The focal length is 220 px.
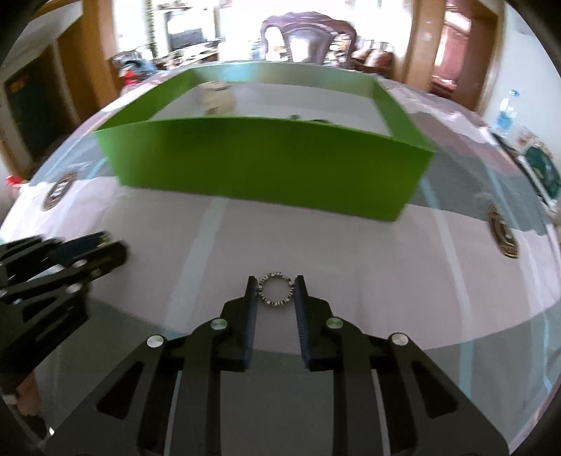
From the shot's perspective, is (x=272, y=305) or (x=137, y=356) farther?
(x=272, y=305)

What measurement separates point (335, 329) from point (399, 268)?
9.2 centimetres

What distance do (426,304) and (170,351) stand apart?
156 mm

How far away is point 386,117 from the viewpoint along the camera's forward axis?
0.191 m

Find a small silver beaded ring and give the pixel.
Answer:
[275,290]

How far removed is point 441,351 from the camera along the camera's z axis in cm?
9.7

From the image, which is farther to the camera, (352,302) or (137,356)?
(352,302)

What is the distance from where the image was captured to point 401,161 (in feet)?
0.374

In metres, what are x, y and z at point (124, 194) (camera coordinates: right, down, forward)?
(-0.155, -0.034, 0.178)

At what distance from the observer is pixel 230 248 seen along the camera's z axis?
0.482 feet

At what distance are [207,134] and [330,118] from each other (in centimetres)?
20.5

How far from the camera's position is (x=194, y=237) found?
5.95 inches

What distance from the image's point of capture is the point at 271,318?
119 millimetres

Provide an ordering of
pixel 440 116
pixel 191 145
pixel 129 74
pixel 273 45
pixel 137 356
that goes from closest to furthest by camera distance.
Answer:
pixel 137 356, pixel 191 145, pixel 440 116, pixel 129 74, pixel 273 45

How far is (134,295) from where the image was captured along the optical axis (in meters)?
0.121

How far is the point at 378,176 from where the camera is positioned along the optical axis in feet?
0.422

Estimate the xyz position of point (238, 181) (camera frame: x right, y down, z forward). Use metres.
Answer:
(-0.029, -0.035, 0.157)

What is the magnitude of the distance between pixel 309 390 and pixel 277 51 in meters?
5.821
